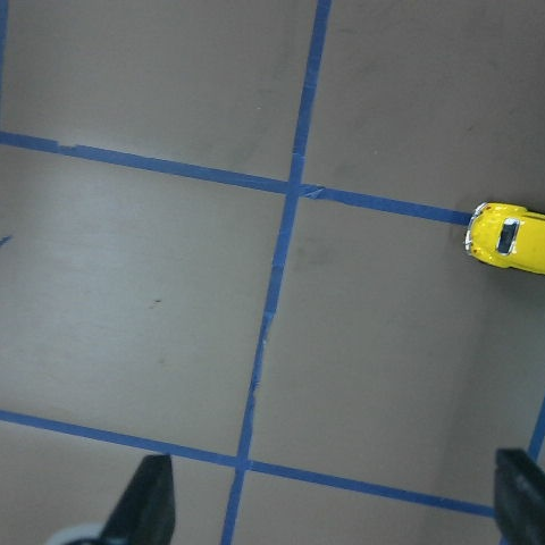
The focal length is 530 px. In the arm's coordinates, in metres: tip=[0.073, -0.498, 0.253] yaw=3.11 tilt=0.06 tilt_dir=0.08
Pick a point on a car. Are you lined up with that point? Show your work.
Car: pixel (508, 235)
Going straight down, the gripper lands at: (328, 303)
Gap right in the image: about 0.129 m
Gap up in the image: about 0.055 m
Image right, in the arm's axes = (cos(yaw), sin(yaw)) = (cos(3.11), sin(3.11)) = (-1.000, 0.032)
Image up, in the arm's axes = (-sin(yaw), cos(yaw)) = (-0.032, -1.000)
Move = gap right * image right + gap up * image up = 0.129 * (-1.000, 0.032) + 0.055 * (-0.032, -1.000) = (-0.131, -0.051) m
Target = tip + move = (0.073, -0.498) + (-0.131, -0.051) = (-0.058, -0.549) m
Distance to move = sqrt((-0.131)^2 + (-0.051)^2) = 0.141 m
Lined up (within 0.02 m)? 0.141 >= 0.02, so no
